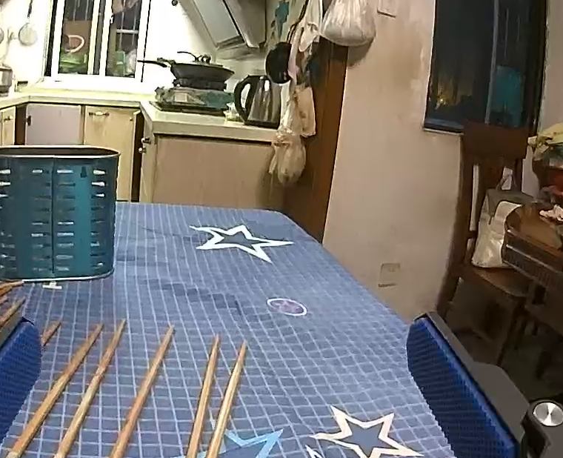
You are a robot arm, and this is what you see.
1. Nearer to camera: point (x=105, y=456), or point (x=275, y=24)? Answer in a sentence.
Of the two, point (x=105, y=456) and point (x=275, y=24), the one nearest the camera is point (x=105, y=456).
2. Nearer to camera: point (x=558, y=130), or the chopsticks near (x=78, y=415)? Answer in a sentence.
Of the two, point (x=558, y=130) and the chopsticks near (x=78, y=415), the one nearest the camera is the chopsticks near (x=78, y=415).
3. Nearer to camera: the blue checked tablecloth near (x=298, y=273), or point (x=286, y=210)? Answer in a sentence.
Of the two, the blue checked tablecloth near (x=298, y=273) and point (x=286, y=210), the one nearest the camera is the blue checked tablecloth near (x=298, y=273).
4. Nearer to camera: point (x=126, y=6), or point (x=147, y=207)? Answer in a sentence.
Of the two, point (x=126, y=6) and point (x=147, y=207), the one nearest the camera is point (x=147, y=207).
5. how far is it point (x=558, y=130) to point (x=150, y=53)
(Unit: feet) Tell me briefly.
The 3D distance between point (x=558, y=130) and point (x=150, y=53) comes to 9.5 feet.
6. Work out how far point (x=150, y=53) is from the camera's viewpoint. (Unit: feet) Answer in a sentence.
From the look of it, point (x=150, y=53) is 10.7 feet from the camera.
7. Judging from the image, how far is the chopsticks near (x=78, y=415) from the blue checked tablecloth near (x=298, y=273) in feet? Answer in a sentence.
The estimated distance from the blue checked tablecloth near (x=298, y=273) to the chopsticks near (x=78, y=415) is 1.2 feet.
